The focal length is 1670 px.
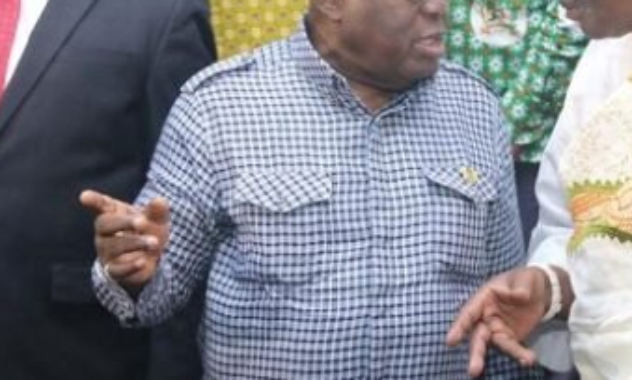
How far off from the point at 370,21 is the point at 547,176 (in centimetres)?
45

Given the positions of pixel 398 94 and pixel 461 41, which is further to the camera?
pixel 461 41

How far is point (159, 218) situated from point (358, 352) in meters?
0.39

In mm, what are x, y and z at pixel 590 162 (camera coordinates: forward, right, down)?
(2554, 420, -41)

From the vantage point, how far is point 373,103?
2.81m

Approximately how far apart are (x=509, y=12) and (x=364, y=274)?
1.42 meters

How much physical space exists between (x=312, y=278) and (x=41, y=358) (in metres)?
0.61

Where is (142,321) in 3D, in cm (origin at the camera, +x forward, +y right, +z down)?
(279, -29, 22)

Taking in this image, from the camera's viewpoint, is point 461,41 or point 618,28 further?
point 461,41

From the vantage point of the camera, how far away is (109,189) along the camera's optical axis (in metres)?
3.03

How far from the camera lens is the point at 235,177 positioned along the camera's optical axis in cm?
271

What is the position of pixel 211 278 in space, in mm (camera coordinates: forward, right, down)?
(2770, -172, 146)

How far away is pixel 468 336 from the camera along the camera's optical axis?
104 inches

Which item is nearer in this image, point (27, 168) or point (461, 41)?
point (27, 168)

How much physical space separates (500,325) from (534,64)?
1.42m

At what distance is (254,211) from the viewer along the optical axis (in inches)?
106

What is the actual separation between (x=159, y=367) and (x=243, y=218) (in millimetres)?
412

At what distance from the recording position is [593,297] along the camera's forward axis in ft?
8.31

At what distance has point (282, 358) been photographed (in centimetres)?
267

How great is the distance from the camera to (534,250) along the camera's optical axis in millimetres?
2864

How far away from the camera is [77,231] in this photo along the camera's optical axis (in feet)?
9.92
